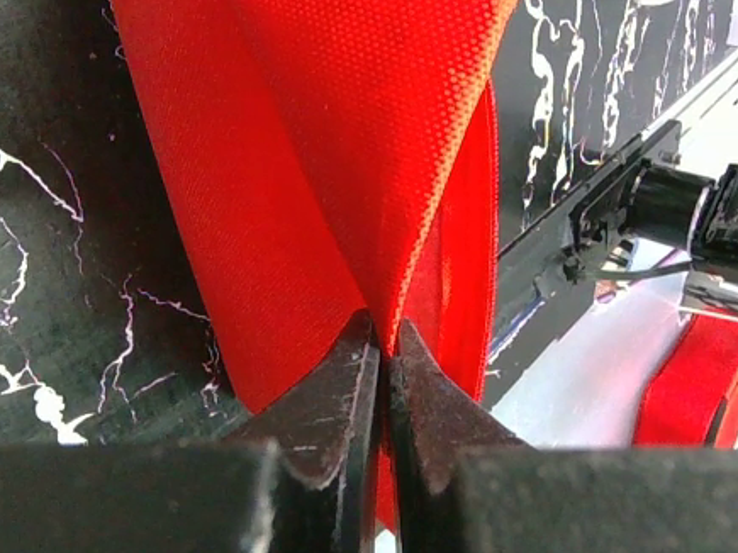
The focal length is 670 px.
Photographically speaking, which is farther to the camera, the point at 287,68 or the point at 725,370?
the point at 725,370

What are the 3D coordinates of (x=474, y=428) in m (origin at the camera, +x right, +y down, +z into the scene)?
(0.013, 0.019, 0.084)

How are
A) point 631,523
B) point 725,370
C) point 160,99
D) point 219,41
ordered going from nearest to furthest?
point 631,523 → point 219,41 → point 160,99 → point 725,370

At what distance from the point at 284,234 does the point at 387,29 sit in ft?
0.22

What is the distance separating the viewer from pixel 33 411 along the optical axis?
211mm

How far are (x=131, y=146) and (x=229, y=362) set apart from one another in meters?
0.08

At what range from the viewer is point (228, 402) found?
27.6cm

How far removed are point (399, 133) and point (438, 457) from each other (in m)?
0.06

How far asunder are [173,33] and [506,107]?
25.4 centimetres

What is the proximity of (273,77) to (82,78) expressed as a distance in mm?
92

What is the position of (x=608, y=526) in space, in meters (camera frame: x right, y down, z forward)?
(0.011, 0.012, 0.032)

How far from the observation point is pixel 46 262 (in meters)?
0.20

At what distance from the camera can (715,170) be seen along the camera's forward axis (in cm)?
76.4

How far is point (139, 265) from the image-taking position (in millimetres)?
222

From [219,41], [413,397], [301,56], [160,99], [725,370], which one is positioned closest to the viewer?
[413,397]

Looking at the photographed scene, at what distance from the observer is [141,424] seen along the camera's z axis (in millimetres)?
245

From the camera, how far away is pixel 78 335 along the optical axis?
214mm

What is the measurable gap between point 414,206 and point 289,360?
0.09 m

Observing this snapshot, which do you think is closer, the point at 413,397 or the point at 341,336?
the point at 413,397

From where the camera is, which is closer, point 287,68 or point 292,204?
point 287,68

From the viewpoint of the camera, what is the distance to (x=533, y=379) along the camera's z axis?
0.53 meters

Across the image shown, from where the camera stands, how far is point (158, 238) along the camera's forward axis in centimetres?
22.4

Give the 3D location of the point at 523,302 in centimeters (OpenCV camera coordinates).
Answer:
(10.9, 1.8, 46.7)
